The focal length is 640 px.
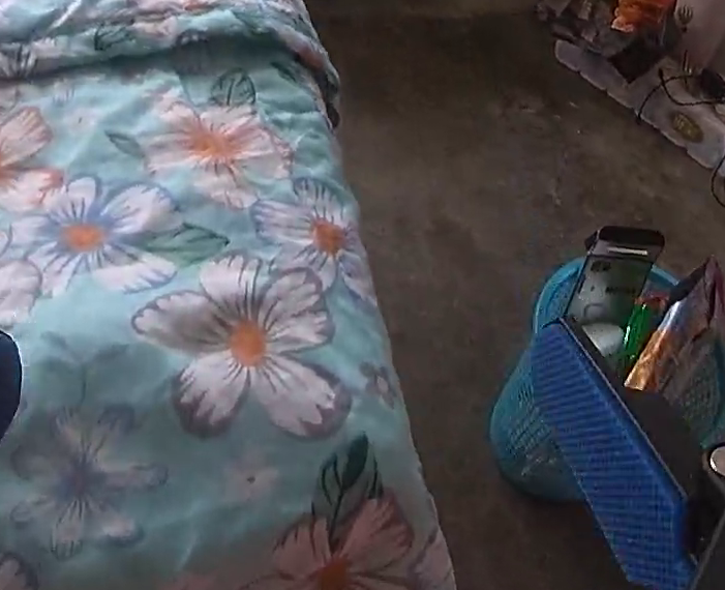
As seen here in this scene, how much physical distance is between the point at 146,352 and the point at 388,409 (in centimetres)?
8.7

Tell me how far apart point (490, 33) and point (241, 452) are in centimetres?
136.7

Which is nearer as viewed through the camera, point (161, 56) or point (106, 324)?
point (106, 324)

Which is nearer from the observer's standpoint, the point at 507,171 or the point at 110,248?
the point at 110,248

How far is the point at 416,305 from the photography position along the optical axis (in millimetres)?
885

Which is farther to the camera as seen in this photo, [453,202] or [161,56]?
[453,202]

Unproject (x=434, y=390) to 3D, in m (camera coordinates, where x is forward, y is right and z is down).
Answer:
(0.813, 0.094, 0.125)

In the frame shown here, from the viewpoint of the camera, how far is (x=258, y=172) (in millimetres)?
274

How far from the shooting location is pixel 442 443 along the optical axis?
0.774 meters

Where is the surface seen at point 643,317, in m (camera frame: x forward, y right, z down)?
(0.572, 0.270, 0.032)

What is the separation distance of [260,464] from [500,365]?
688 millimetres

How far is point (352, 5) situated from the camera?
1316 mm

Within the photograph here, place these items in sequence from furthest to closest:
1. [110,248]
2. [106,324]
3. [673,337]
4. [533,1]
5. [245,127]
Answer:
[533,1]
[673,337]
[245,127]
[110,248]
[106,324]

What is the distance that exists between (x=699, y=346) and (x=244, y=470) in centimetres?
55.9

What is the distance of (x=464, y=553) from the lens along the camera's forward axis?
69.7 centimetres

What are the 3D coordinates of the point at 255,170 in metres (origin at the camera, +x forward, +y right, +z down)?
(0.275, -0.047, -0.055)

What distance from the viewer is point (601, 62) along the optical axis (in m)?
1.260

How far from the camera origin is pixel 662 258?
3.412 ft

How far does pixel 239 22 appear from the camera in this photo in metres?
0.314

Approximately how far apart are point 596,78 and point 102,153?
127.2cm

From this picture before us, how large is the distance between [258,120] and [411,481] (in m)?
0.179

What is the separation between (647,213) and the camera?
3.610 ft

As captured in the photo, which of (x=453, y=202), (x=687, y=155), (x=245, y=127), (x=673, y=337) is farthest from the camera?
(x=687, y=155)
